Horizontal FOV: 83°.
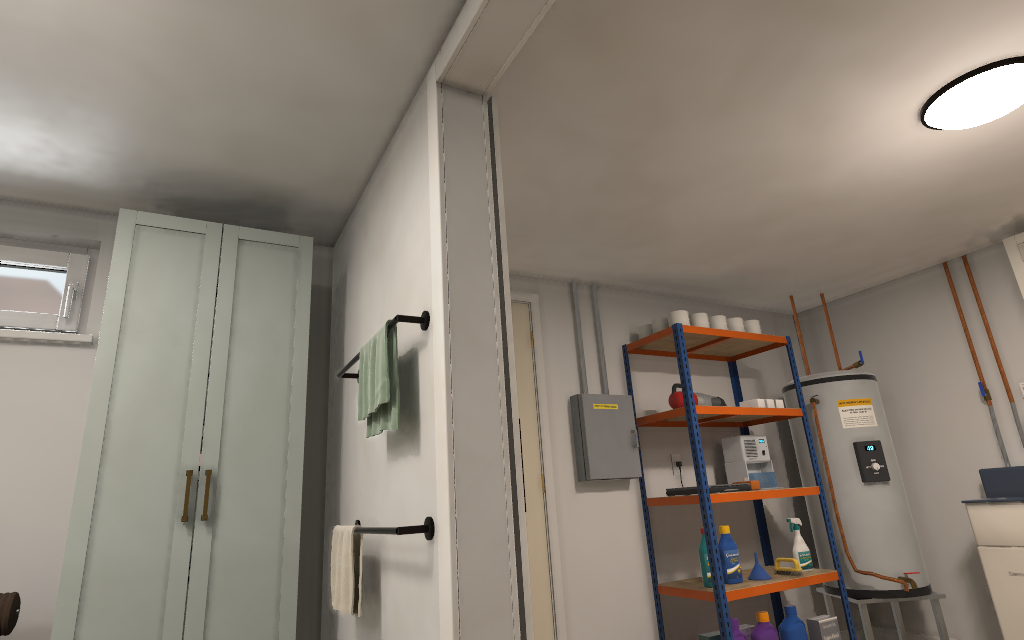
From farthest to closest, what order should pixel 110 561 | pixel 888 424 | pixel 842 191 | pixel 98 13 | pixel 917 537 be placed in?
pixel 888 424, pixel 917 537, pixel 842 191, pixel 110 561, pixel 98 13

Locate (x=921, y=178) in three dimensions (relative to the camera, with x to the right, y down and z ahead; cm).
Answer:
(172.7, -59.7, 243.0)

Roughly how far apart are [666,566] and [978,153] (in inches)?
92.13

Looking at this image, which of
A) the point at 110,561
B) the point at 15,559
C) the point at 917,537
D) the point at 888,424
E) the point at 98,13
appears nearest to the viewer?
the point at 98,13

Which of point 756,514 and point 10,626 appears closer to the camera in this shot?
point 10,626

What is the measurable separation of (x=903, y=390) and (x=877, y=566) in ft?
3.600

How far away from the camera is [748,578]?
290.4 cm

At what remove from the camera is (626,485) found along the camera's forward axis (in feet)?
10.096

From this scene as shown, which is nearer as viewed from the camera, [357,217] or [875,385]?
[357,217]

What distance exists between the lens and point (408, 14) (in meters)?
1.458

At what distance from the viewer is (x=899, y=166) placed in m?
2.325

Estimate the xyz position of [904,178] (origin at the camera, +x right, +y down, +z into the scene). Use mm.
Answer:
(1649, -594, 2420)

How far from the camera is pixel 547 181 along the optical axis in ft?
7.411

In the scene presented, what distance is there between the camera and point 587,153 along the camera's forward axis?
209.4 centimetres

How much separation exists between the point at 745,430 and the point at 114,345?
3.317 metres

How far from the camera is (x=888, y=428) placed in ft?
10.959

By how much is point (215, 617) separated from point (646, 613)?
80.74 inches

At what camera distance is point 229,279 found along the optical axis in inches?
78.83

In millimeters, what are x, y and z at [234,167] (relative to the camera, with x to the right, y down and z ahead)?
(-980, -539, 2035)

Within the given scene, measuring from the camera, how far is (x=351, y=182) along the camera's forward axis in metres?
2.175

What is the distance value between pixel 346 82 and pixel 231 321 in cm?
89.5

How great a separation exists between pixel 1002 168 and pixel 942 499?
193.0cm
